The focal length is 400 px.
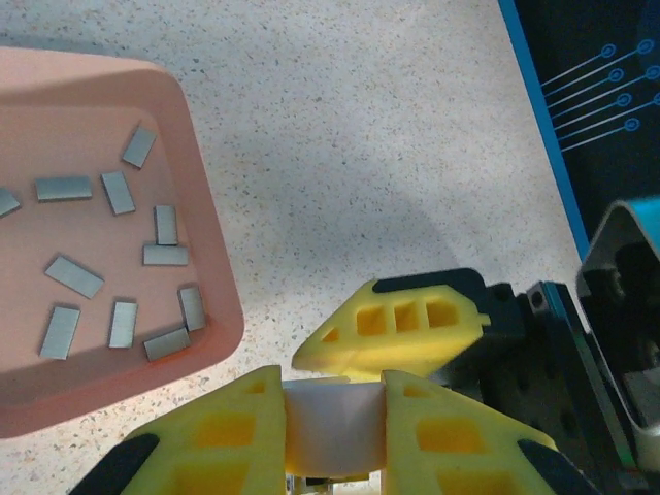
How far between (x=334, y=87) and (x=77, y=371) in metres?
0.302

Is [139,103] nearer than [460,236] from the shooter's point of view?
Yes

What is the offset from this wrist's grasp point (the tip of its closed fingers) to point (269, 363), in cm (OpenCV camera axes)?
(-4.4, 4.8, 19.1)

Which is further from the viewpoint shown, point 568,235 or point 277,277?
point 568,235

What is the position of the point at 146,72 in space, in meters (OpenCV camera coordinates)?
(-0.108, -0.103, 0.236)

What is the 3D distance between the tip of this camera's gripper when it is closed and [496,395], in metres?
0.087

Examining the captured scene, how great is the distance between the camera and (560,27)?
0.605 metres

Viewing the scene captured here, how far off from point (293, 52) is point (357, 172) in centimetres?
12.0

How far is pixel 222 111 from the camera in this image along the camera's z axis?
30.2cm

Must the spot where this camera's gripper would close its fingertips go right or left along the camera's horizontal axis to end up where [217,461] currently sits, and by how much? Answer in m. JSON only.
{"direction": "left", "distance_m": 0.017}

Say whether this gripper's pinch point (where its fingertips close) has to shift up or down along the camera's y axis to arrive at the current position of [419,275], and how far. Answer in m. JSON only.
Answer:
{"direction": "up", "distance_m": 0.024}

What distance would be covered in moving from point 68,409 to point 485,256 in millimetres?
404

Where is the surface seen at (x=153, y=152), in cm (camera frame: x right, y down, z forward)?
(-11.7, -6.3, 26.5)

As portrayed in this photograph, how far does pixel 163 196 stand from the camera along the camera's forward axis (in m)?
0.263

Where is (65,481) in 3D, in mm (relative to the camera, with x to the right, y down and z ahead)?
(-138, 123, 208)

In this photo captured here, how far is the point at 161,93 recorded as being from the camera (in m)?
0.250

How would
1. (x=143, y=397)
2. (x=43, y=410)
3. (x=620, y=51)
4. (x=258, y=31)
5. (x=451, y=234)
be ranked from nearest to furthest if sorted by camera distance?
(x=43, y=410), (x=143, y=397), (x=258, y=31), (x=451, y=234), (x=620, y=51)

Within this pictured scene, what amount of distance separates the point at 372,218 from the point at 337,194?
0.042 metres

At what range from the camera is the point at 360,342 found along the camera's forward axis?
0.432 feet

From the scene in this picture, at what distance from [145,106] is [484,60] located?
459mm

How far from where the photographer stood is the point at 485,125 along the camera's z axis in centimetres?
50.8

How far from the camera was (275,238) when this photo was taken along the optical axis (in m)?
0.307

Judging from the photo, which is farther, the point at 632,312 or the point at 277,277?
the point at 277,277

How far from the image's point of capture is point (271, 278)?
298 millimetres

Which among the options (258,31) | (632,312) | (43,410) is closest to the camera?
(632,312)

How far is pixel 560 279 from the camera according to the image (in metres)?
0.539

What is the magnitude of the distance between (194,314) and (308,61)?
0.805 ft
